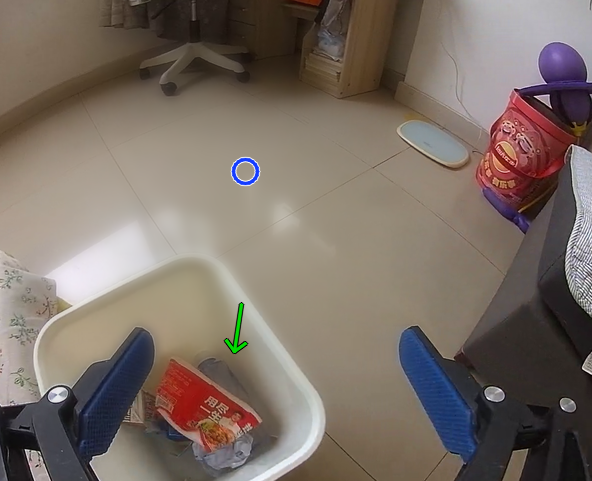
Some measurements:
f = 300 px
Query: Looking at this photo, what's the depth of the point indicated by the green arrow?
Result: 36.3 cm.
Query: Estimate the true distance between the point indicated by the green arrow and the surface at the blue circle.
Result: 53.9 cm.
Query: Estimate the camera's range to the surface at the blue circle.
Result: 79.0 cm.
